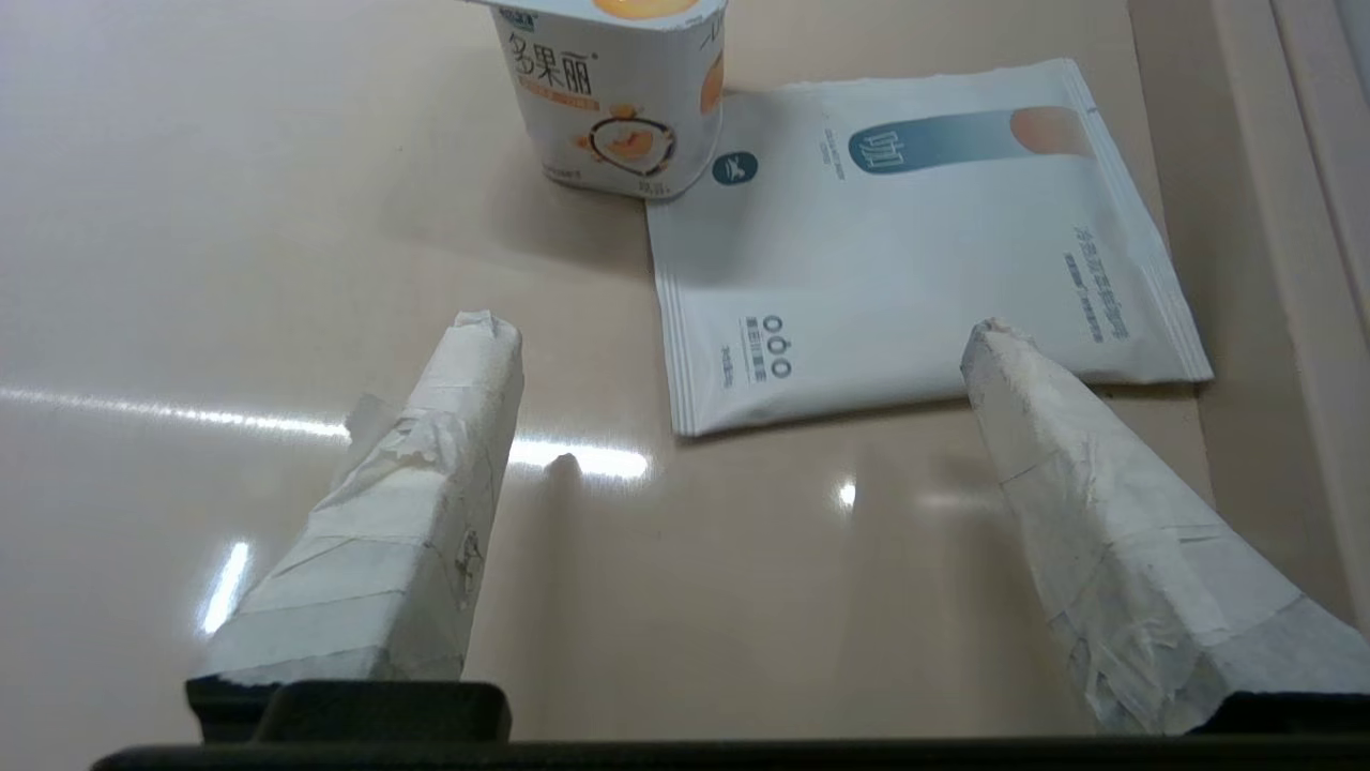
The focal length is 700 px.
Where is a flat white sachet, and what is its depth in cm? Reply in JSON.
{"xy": [909, 236], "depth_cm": 17.1}
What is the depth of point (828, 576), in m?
0.145
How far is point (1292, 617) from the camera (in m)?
0.070
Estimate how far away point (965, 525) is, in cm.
14.9
